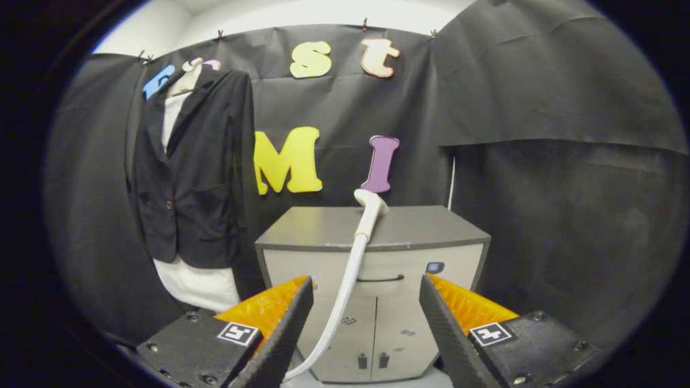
white shirt (x, y) = x=198, y=285
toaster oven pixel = Not visible.
dark handle position in the image = x=381, y=278
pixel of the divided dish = Divided dish not found.
grey cabinet visible = YES.
